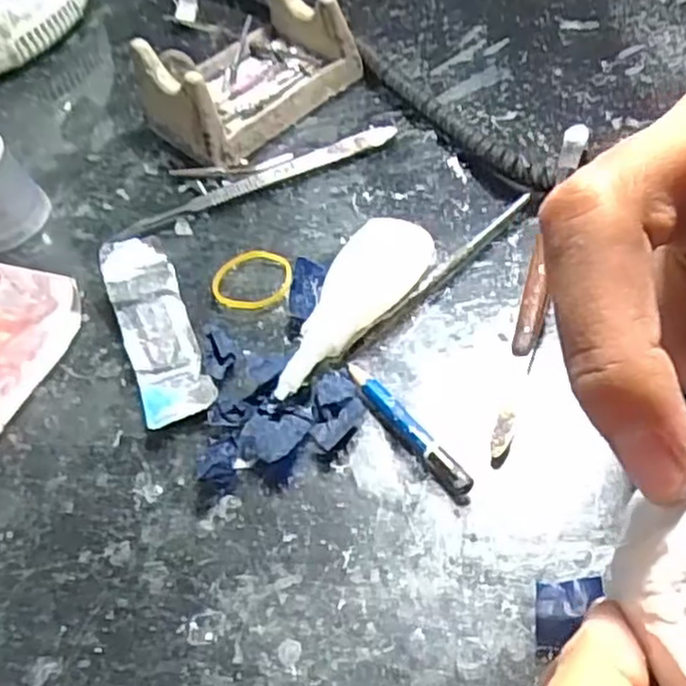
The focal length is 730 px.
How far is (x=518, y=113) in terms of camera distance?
0.354 metres

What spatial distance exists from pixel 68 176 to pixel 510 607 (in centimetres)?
28.8

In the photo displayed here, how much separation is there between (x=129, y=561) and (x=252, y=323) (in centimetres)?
10.2

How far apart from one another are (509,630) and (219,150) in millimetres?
248

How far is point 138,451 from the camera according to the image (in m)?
0.275

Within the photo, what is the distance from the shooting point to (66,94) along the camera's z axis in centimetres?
42.9

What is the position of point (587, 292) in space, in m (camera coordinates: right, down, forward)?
(0.036, -0.007, 0.103)

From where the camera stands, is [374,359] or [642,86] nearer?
[374,359]

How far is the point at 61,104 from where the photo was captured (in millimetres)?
425

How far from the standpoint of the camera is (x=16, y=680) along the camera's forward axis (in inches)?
9.27

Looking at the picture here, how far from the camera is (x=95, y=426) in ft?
0.935

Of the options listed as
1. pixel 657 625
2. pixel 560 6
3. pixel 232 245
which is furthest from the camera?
pixel 560 6

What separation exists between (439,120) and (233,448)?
7.25 inches

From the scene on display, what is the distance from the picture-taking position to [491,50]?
385 millimetres

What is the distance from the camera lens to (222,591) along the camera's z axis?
239 mm

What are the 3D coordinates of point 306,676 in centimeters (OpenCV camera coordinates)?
(-1.0, 9.9, 21.9)

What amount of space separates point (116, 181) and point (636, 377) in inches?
12.54

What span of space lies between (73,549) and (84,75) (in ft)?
0.939

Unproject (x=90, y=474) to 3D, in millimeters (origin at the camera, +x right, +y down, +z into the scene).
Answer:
(-88, 47, 274)

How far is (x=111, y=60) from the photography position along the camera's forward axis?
0.440 metres

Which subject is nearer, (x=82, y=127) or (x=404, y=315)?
(x=404, y=315)

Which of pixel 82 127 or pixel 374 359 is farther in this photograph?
pixel 82 127

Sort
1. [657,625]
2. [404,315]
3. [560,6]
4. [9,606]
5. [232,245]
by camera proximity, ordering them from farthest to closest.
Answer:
[560,6] → [232,245] → [404,315] → [9,606] → [657,625]
